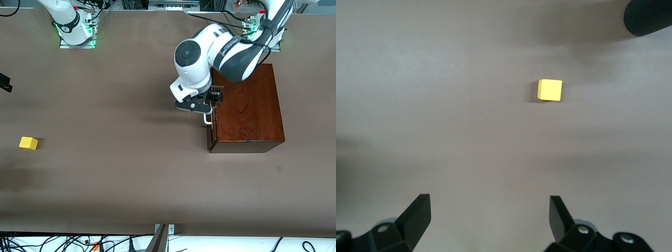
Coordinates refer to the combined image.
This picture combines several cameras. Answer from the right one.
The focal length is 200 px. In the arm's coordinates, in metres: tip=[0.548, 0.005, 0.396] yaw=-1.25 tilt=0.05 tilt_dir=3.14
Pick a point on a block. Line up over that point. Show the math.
Block: pixel (550, 90)
Spot straight below the gripper: (502, 125)
Gap right in the picture ≈ 0.118 m
Gap up in the picture ≈ 0.092 m
Picture right, in the arm's axes = (cos(yaw), sin(yaw)) = (cos(-1.25), sin(-1.25)) = (0.315, -0.949)
Picture up, in the arm's axes = (-sin(yaw), cos(yaw)) = (0.949, 0.315)
Move = gap right × picture right + gap up × picture up = 0.118 × (0.315, -0.949) + 0.092 × (0.949, 0.315) = (0.124, -0.083) m
New position = tip + move = (0.548, 0.005) + (0.124, -0.083) = (0.672, -0.078) m
Distance to move = √(0.124² + (-0.083)²) = 0.149 m
Lined up before the move (within 0.02 m)? 0.149 ≥ 0.02, so no
